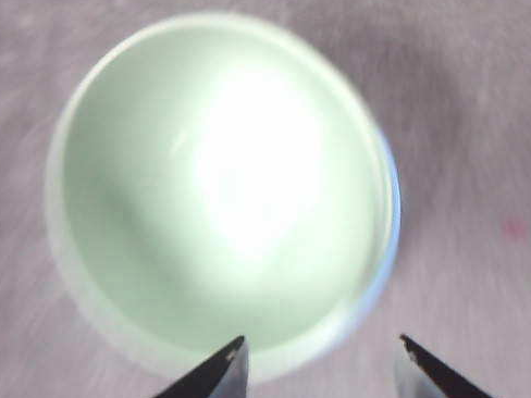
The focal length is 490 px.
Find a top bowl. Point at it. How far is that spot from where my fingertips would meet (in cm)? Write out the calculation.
Where the fingertips would meet: pixel (322, 348), depth ≈ 13.4 cm
Top bowl: pixel (223, 179), depth ≈ 25.3 cm
Forward = object depth - fingertip depth = 25.3 - 13.4 = 11.9 cm
Right of the fingertips ≈ -5.1 cm
Down from the fingertips ≈ -6.4 cm
Total distance = √(forward² + right² + down²) = √(11.9² + (-5.1)² + (-6.4)²) = 14.4 cm
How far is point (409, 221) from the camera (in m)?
0.25
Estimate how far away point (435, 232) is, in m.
0.24
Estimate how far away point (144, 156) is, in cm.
22.8
